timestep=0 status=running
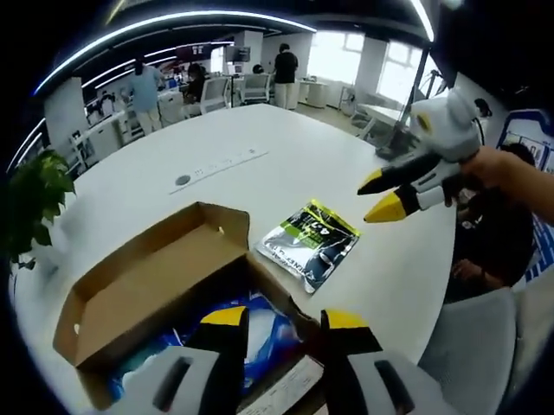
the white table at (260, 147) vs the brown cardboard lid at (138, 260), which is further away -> The white table
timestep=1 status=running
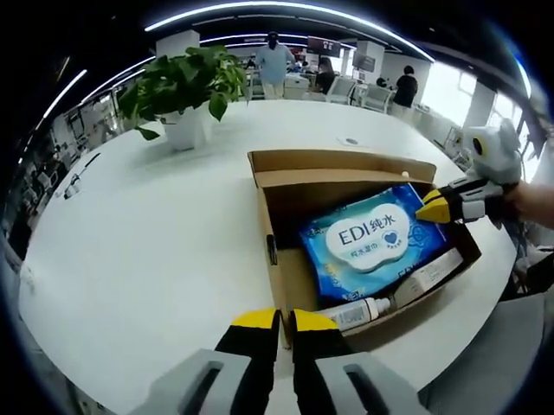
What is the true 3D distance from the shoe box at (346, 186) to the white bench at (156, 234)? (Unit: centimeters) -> 29.8 cm
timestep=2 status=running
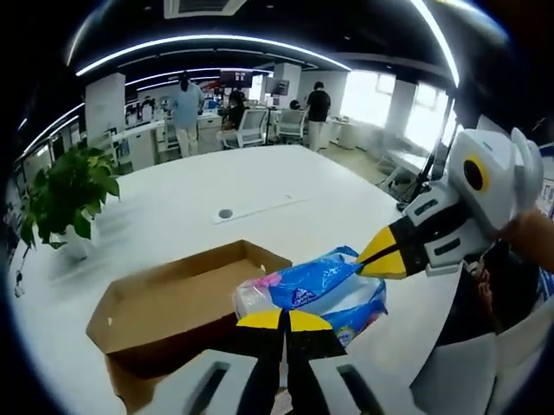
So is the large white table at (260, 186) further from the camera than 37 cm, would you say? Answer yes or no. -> Yes
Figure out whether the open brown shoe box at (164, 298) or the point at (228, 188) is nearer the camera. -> The open brown shoe box at (164, 298)
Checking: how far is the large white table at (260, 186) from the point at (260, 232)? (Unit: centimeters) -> 24.2 cm
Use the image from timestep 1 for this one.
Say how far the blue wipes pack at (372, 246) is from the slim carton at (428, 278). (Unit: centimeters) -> 8.1 cm
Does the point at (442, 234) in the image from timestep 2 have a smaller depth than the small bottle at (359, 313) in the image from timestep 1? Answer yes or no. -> Yes
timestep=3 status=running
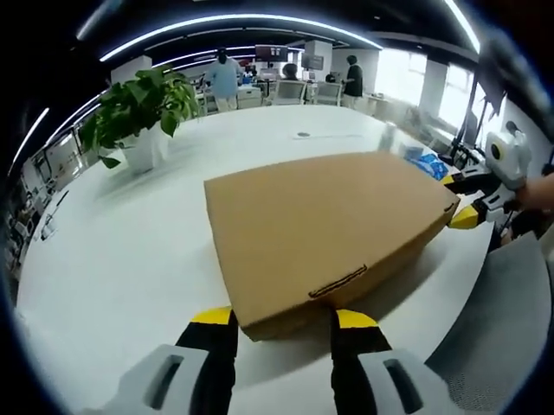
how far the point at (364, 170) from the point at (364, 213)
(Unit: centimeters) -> 8.3 cm
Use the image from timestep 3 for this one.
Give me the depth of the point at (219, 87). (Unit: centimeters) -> 188.8 cm
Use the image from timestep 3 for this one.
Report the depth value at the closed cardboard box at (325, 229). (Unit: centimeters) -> 12.2 cm
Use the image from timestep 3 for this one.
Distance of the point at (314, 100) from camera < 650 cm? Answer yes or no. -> Yes
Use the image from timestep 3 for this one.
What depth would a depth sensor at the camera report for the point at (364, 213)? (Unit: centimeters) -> 13.5 cm
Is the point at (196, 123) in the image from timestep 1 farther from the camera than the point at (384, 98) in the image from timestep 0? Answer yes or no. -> No
